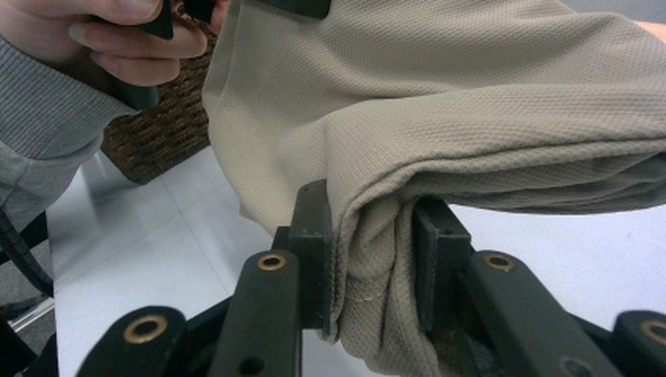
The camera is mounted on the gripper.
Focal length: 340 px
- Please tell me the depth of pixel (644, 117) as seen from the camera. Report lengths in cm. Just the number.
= 7.3
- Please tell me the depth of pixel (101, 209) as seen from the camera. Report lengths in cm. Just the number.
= 31.4
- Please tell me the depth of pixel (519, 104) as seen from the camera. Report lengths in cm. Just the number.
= 7.9
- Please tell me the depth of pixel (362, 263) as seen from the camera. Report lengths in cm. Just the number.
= 8.0
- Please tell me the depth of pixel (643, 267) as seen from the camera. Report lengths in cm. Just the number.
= 17.7
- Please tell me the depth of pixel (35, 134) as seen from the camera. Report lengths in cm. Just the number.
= 20.0
